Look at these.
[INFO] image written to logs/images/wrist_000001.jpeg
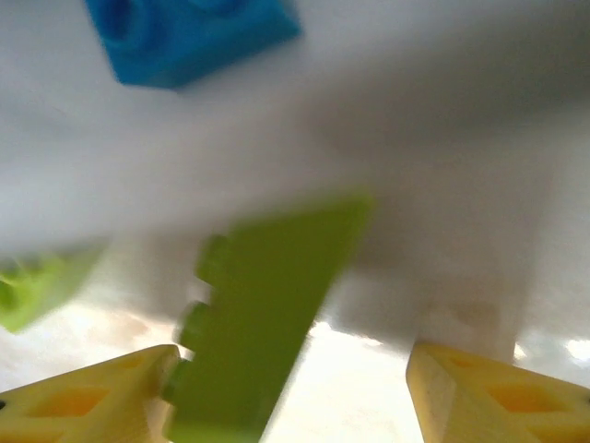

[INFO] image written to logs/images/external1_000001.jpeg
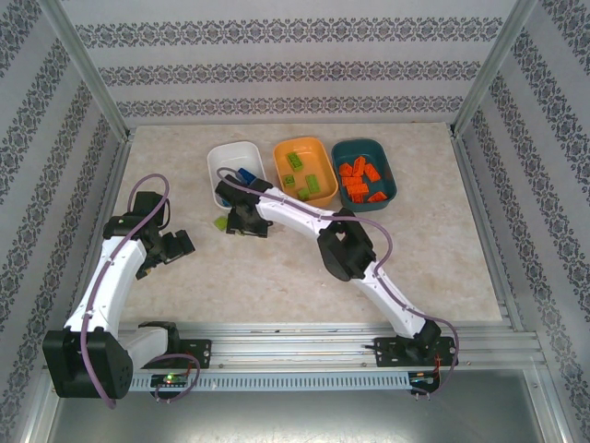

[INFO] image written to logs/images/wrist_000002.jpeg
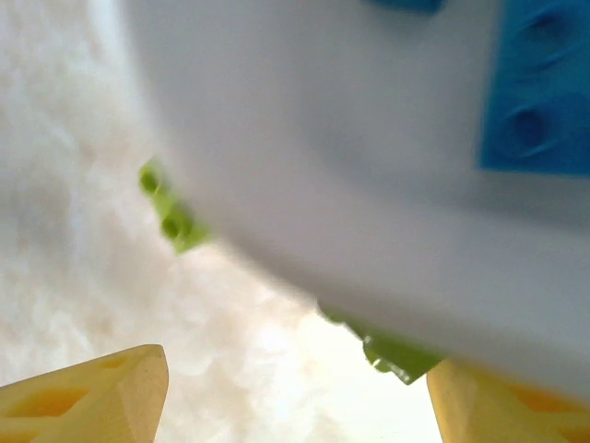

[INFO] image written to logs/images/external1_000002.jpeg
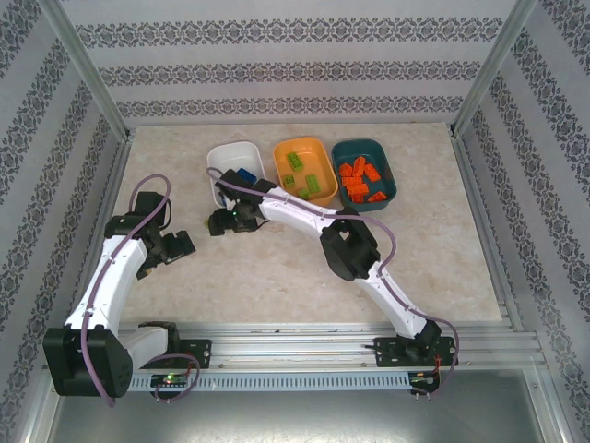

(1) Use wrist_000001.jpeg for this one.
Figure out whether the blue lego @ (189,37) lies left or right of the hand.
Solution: left
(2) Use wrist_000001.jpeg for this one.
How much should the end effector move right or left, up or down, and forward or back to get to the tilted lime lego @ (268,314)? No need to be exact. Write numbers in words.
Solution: left by zero inches, up by one inch, back by zero inches
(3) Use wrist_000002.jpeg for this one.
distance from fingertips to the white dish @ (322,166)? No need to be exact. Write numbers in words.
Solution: two inches
